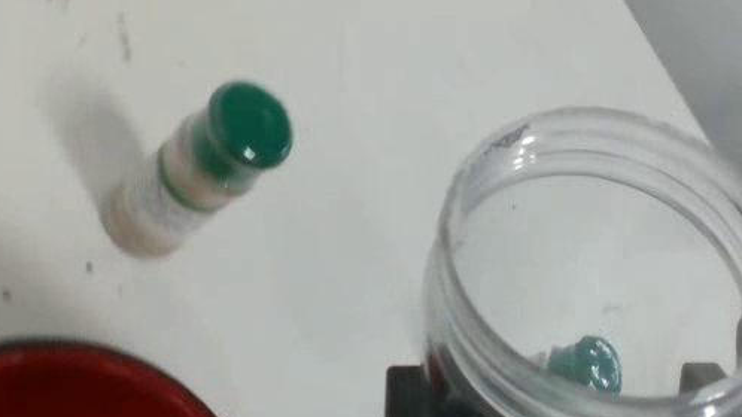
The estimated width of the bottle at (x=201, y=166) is 4 cm.
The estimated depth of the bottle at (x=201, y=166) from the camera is 35 cm.
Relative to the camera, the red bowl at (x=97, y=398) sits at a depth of 34 cm.
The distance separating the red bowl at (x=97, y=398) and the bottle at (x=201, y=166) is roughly 10 cm.
